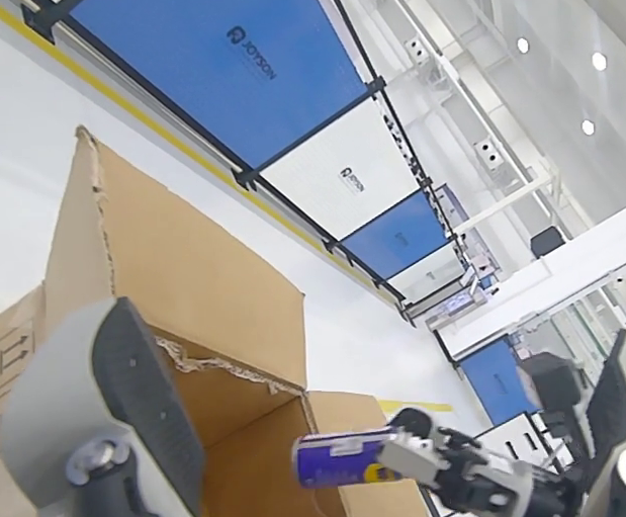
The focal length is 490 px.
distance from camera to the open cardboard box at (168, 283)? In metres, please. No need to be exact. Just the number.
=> 0.40
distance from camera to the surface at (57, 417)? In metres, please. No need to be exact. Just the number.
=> 0.08
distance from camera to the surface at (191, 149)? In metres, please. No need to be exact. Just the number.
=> 2.86
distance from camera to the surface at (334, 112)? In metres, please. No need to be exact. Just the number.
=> 3.16
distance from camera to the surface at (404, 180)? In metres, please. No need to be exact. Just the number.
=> 3.95
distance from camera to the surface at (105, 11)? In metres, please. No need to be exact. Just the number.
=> 2.28
